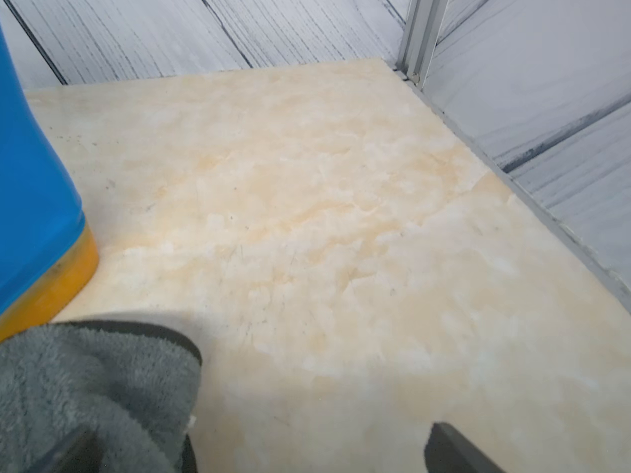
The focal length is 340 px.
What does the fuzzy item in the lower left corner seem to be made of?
It seems to be made of a soft, fleecy fabric.
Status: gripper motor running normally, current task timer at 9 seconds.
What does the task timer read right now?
The task timer reads 9 seconds.
What's the camera's distance to the point at (15, 202)? I need it in inches. Round it. Just the number.
5
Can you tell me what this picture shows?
A cream, marble-patterned surface with white wood-look panels behind it, a blue object with a yellow-orange base at the left, and a fuzzy grey item with a dark edge at the lower left.
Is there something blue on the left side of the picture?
Yes, a blue object is partly visible at the left edge.
How far away from the viewer does the cloth at (39, 403) sit? I need it in inches. Round it. Just the number.
4
